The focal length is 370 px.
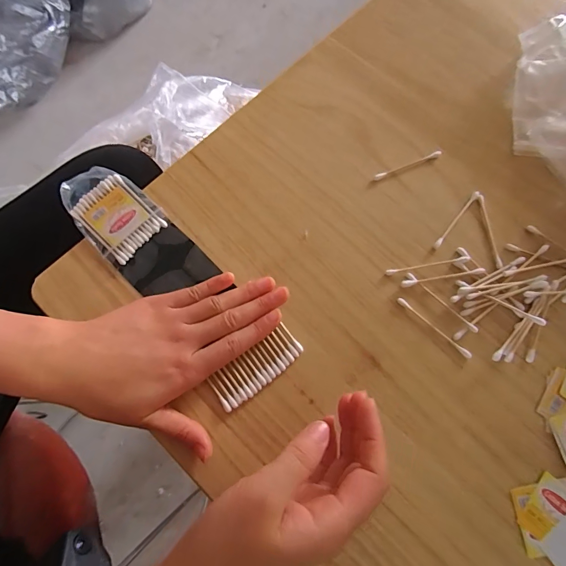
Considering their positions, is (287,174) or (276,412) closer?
(276,412)

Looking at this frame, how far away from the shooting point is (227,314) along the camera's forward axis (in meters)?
0.283

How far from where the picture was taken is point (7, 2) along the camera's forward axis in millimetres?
793

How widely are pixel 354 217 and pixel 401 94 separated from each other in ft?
0.456

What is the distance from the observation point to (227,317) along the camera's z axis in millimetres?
282

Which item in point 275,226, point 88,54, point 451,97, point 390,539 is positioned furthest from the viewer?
point 88,54

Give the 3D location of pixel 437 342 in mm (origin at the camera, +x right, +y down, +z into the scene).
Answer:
(124, 47, 293)

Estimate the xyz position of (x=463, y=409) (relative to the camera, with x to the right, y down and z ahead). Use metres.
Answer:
(0.137, 0.096, 0.277)

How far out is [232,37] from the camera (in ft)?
3.412

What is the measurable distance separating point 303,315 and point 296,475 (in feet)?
0.424

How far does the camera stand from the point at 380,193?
1.092 ft

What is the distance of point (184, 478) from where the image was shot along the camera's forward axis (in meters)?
0.719

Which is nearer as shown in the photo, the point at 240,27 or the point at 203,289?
the point at 203,289

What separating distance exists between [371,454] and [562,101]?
1.198 feet

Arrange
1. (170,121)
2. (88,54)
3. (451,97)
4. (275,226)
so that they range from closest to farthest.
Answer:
(275,226), (451,97), (170,121), (88,54)

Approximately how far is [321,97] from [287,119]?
42 mm

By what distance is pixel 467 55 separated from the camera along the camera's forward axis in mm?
372

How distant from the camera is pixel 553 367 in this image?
28.8 centimetres

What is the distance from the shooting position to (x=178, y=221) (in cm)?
32.5

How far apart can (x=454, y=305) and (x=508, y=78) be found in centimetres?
24.6

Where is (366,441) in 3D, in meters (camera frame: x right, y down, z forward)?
(0.049, 0.092, 0.212)

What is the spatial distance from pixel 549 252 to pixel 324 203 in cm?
19.6
